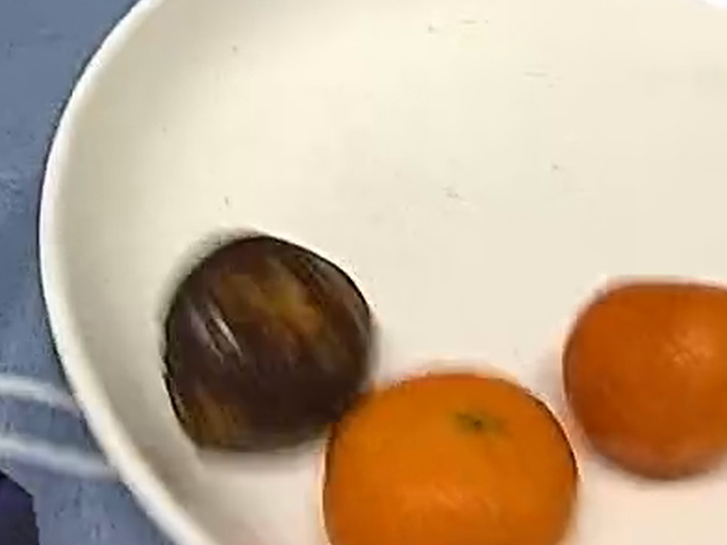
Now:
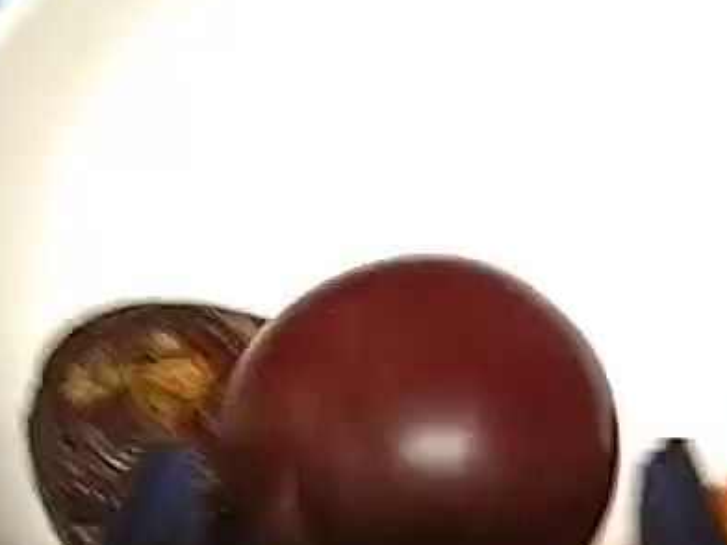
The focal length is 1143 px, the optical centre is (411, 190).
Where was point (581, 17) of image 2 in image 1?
[550, 28]
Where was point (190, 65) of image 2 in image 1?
[248, 84]
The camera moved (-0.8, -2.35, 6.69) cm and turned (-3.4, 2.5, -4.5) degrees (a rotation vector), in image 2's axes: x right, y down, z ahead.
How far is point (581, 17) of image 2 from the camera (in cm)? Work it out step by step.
In image 1: (550, 28)
Lens distortion: small
Corrected for the turn = (550, 28) rotated by (3.4, -2.5, 4.5) degrees = (516, -31)
Shift in x = 516 − 581 = -65 px
Pixels from centre = 516 − 411 = 105 px
Depth = (focal length × move right − pixels from centre × move ahead) / shift = (1143 × (-0.8) − 105 × 6.69) / (-65) = (-914.4 − 702.45) / (-65) = -1616.85 / (-65) = 24.9 cm
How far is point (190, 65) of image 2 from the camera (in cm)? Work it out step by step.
In image 1: (248, 84)
Lens distortion: small
Corrected for the turn = (248, 84) rotated by (3.4, -2.5, 4.5) degrees = (207, 0)
Shift in y = 0 − 65 = -65 px
Pixels from centre = 0 − 190 = -190 px
Depth = (focal length × move down − pixels from centre × move ahead) / shift = (1143 × (-2.35) − (-190) × 6.69) / (-65) = (-2686.05 − (-1271.1)) / (-65) = -1414.95 / (-65) = 21.8 cm
